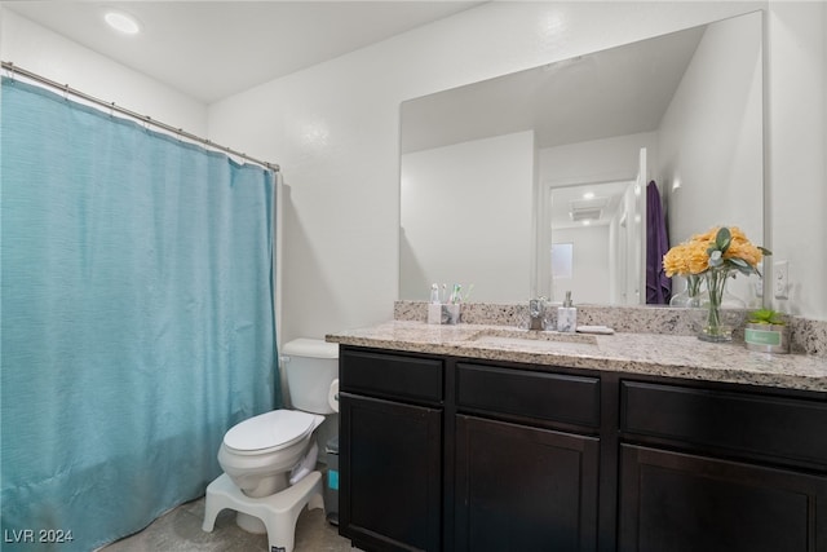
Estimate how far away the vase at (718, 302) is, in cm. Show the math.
Edge pixels: (726, 269), (719, 342)
Real size ~ 25.3 cm
Size in the image = sqrt((726 - 719)**2 + (342 - 269)**2) = 73 px
Focal length ~ 320 px
Depth = focal length * real size / size in the image = 320 * 25.3 / 73 = 110.9 cm
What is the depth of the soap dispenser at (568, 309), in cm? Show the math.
Edge pixels: (567, 291), (567, 332)
Real size ~ 17.3 cm
Size in the image = 332 - 291 = 41 px
Depth = focal length * real size / size in the image = 320 * 17.3 / 41 = 135.0 cm
